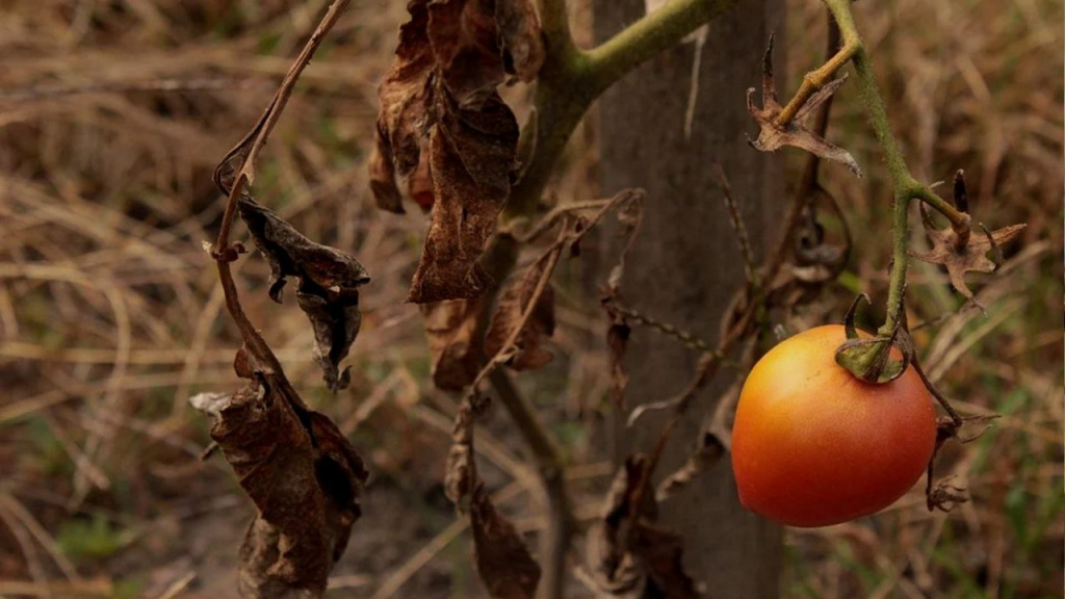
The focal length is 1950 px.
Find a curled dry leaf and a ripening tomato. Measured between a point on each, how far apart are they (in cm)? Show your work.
Curled dry leaf: at (286, 486), depth ≈ 55.9 cm
Ripening tomato: at (828, 436), depth ≈ 47.9 cm
Gap across the image ≈ 14.4 cm
Depth gap = 55.9 - 47.9 = 8.0 cm
Straight-line distance = √(gap across the image² + depth gap²) = √(14.4² + 8.0²) = 16.5 cm
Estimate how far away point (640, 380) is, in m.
0.705
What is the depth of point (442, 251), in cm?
51.9
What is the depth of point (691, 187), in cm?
66.1
